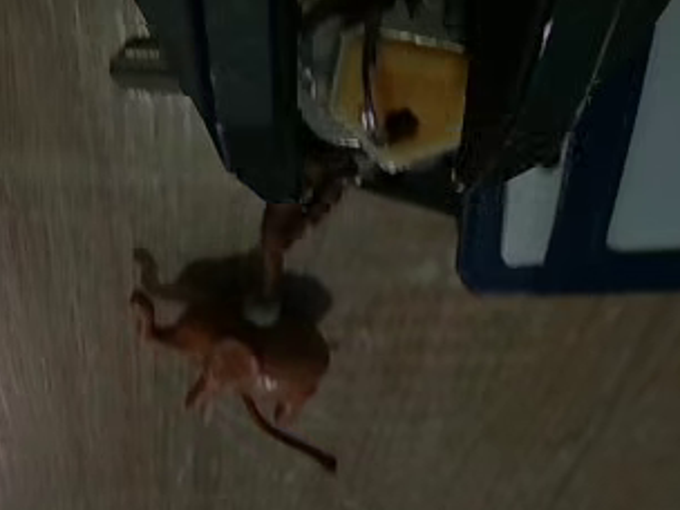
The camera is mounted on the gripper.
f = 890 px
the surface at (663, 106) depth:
0.13 metres.
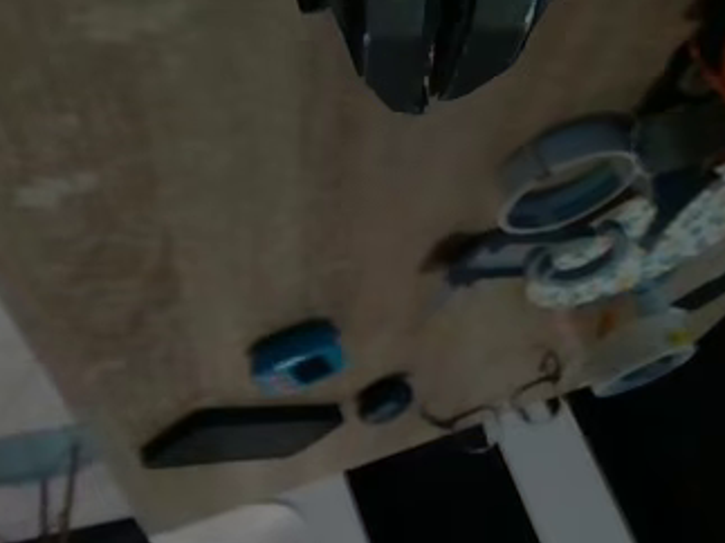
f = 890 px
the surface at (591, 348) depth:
0.83 metres.
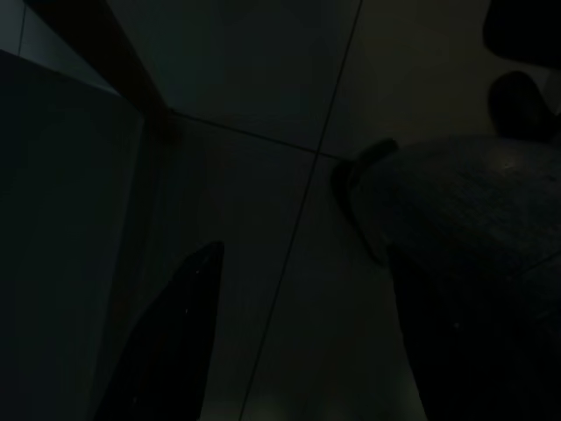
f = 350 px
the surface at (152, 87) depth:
0.43 metres.
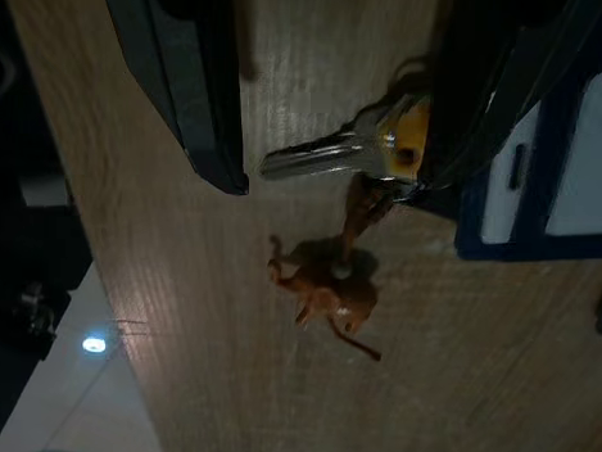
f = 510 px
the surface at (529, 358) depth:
0.22 metres.
